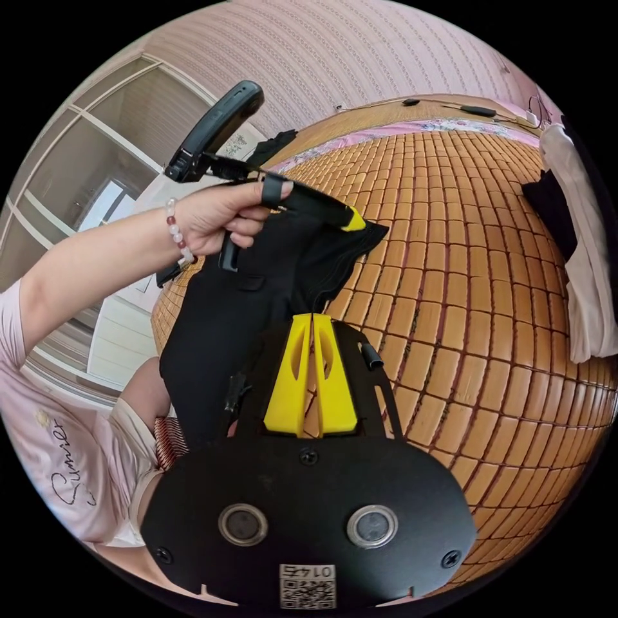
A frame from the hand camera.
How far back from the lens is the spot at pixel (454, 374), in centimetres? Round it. 12 cm.
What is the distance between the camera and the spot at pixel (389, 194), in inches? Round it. 10 in.
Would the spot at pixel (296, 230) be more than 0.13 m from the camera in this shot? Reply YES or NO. YES.
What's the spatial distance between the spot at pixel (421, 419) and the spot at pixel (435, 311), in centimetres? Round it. 10 cm.
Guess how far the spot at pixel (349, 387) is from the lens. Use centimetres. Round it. 7 cm.
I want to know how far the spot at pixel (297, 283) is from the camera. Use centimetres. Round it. 26 cm.
